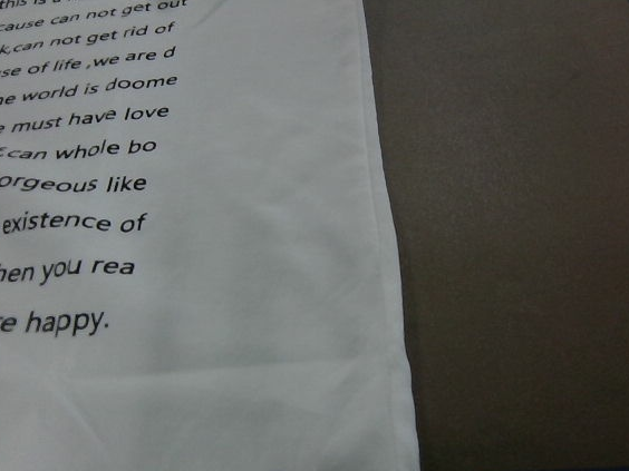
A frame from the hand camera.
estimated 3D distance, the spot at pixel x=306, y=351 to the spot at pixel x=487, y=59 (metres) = 0.17
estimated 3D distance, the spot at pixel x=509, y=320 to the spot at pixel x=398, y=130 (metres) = 0.10
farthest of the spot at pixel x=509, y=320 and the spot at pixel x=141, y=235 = spot at pixel x=141, y=235
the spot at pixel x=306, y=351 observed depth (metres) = 0.18
